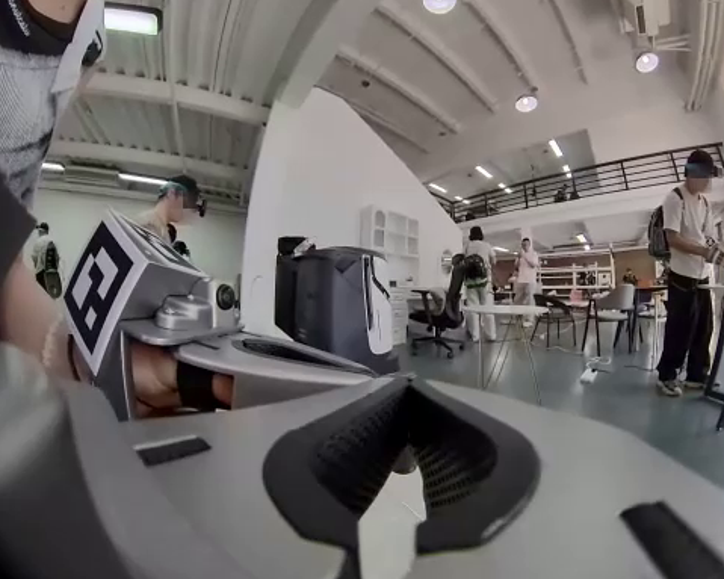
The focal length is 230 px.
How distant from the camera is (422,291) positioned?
2413 millimetres

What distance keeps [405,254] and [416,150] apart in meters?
5.747

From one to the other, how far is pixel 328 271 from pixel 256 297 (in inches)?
23.60

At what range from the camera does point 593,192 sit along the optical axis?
332.7 centimetres

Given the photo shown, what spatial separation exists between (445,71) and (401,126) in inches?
94.34

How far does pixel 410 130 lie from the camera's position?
6.306m

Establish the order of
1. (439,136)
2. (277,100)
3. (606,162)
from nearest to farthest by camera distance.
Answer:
(277,100) → (606,162) → (439,136)

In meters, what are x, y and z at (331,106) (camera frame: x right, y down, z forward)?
(-0.557, -2.613, 2.747)

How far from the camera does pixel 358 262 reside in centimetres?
165.4

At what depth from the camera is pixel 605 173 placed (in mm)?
2901

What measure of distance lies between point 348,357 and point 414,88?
22.051 ft

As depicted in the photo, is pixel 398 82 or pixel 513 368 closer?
pixel 513 368

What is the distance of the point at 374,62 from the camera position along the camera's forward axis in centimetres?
396.7

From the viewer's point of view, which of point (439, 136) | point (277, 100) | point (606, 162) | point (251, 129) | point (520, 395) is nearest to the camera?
point (520, 395)

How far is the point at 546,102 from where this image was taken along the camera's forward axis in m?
3.539

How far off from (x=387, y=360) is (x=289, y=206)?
1974mm

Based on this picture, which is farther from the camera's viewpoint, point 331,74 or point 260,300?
point 331,74

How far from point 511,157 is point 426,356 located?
6.797 metres

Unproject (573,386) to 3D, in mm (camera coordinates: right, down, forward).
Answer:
(1512, 792, 1208)

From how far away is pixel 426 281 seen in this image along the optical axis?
3.846m

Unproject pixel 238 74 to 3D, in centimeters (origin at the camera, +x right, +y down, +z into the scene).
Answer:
(-124.4, -185.5, 148.6)

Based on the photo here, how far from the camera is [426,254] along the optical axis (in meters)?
3.837

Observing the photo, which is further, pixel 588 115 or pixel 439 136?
pixel 439 136
